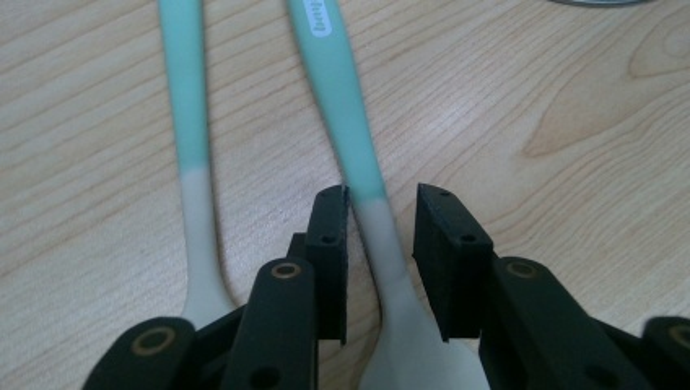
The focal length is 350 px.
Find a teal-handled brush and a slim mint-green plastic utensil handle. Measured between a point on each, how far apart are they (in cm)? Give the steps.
Teal-handled brush: at (415, 363), depth ≈ 8.7 cm
Slim mint-green plastic utensil handle: at (323, 20), depth ≈ 12.1 cm
Difference in the image plane ≈ 10.5 cm
Depth difference = 12.1 − 8.7 = 3.4 cm
Distance = √(difference in the image plane² + depth difference²) = √(10.5² + 3.4²) = 11.0 cm
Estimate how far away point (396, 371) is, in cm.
8.9
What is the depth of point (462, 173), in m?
0.120
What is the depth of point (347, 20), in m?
0.132
